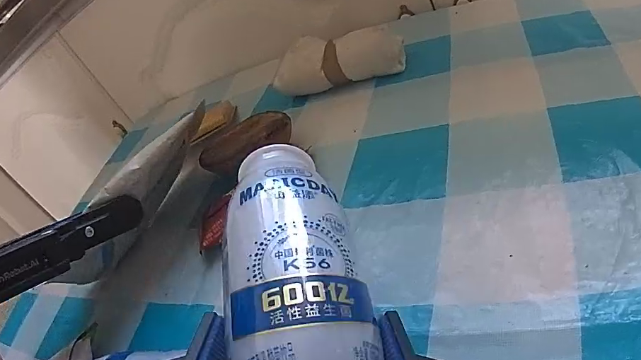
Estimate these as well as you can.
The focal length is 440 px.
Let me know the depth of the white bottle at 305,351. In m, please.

0.094

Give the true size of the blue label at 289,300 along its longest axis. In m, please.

0.036

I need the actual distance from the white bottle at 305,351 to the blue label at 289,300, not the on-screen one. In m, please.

0.013

